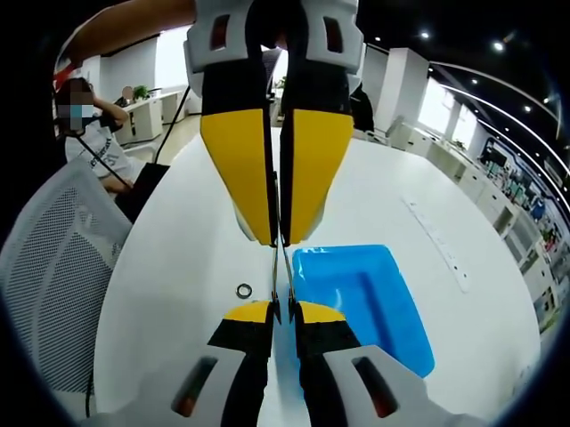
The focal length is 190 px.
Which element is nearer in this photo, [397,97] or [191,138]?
[191,138]

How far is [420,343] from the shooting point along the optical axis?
119mm

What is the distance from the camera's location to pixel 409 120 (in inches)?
124.82

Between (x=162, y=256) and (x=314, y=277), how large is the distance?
0.672 feet

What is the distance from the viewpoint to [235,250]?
0.244 m

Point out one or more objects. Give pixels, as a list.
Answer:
- tweezers (275, 268)

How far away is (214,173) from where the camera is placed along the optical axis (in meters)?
0.385

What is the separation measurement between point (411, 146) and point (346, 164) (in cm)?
331.7

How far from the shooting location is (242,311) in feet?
0.284

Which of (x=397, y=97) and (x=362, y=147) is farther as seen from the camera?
(x=397, y=97)

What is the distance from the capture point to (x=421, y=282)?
233 mm

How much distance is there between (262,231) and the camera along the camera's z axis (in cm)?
6.7

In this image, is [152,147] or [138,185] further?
[152,147]

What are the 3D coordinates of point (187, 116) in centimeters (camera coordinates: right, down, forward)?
(-243.3, -248.9, 366.5)

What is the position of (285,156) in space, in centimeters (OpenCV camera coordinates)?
(0.0, -2.2, 6.4)

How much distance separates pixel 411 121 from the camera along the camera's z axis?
3.183 meters

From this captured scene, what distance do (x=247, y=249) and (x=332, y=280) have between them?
120mm

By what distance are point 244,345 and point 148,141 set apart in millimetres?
3653
